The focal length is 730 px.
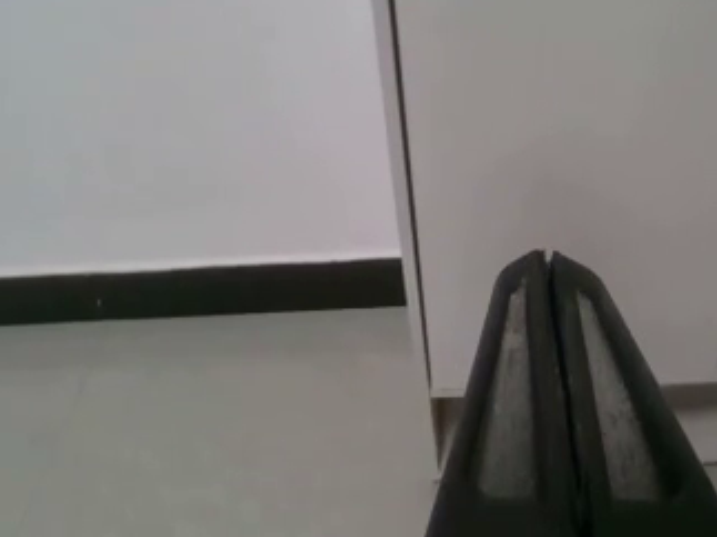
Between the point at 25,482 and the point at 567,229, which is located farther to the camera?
the point at 25,482

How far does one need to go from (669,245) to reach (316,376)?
0.506 metres

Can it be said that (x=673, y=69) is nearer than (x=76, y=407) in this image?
Yes

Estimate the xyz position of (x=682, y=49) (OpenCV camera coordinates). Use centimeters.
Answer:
(21.1, -14.4, 45.5)

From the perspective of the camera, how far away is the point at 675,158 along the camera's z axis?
0.505m

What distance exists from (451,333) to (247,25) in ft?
1.292

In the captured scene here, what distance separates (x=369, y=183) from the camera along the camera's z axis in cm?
89.7

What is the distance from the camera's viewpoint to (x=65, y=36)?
81.9cm

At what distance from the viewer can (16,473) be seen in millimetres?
894

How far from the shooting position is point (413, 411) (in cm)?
87.0

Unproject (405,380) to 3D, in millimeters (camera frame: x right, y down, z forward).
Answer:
(59, 139, 904)

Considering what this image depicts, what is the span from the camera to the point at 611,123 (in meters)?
0.491

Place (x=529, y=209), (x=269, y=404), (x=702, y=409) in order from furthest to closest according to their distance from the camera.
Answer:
(x=269, y=404), (x=702, y=409), (x=529, y=209)

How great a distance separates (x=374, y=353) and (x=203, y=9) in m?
0.439

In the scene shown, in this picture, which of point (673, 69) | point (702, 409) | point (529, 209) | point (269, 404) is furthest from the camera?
point (269, 404)

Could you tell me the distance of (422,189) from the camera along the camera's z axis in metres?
0.537

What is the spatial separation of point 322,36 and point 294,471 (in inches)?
18.73

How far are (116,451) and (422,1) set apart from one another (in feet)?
2.176

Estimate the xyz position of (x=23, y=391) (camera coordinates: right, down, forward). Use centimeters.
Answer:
(-41.0, 15.6, 98.1)

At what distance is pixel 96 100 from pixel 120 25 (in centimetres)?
9.5

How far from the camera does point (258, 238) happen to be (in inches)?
37.82

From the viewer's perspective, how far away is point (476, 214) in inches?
21.62

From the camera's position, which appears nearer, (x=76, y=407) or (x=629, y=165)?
(x=629, y=165)
